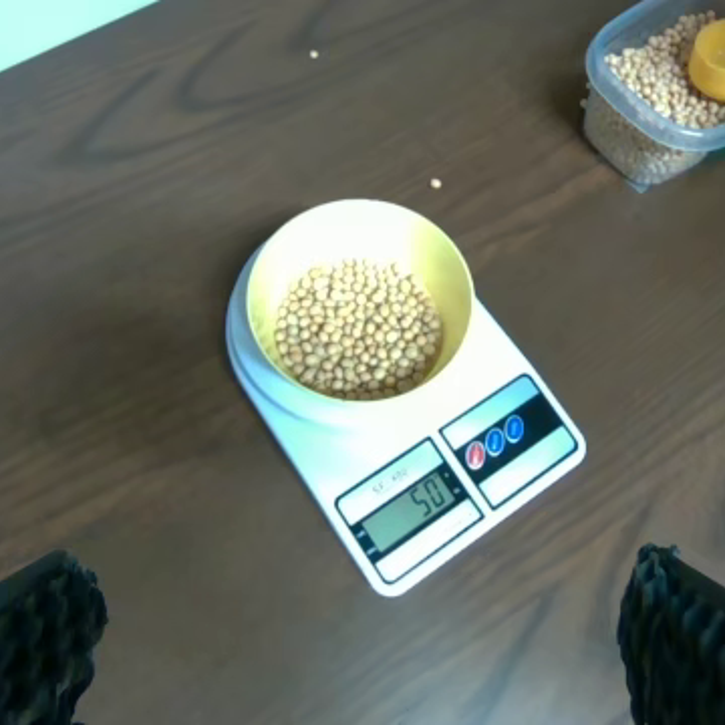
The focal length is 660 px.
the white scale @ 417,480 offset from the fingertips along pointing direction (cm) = 23.6
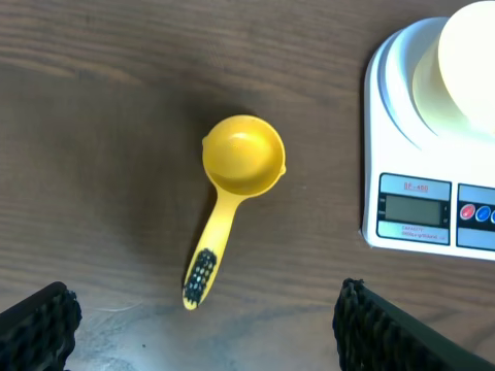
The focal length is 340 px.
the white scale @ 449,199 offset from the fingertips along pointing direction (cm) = 18.2
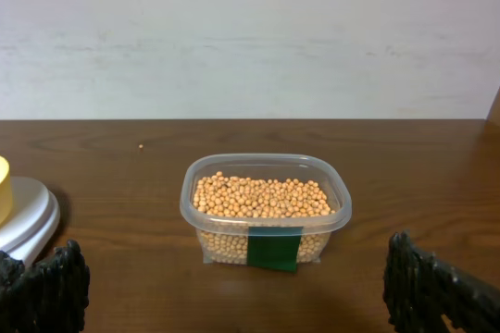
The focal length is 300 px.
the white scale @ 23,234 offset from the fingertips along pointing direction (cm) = 16.2
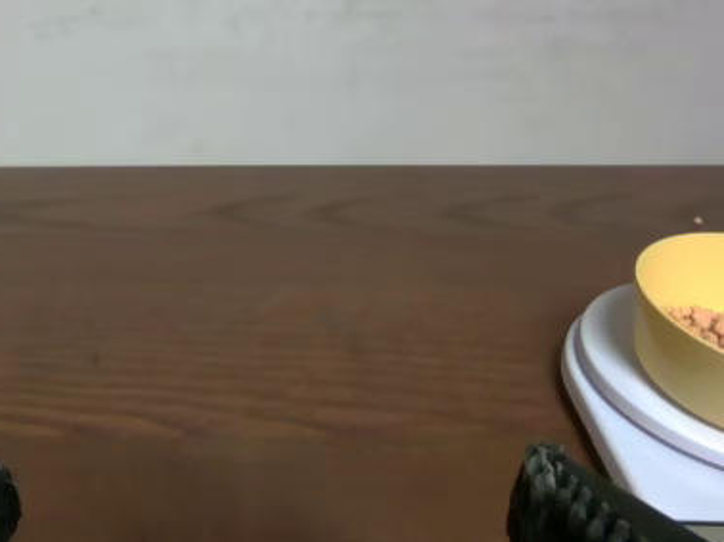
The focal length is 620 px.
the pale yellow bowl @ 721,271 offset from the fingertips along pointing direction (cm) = 22.4
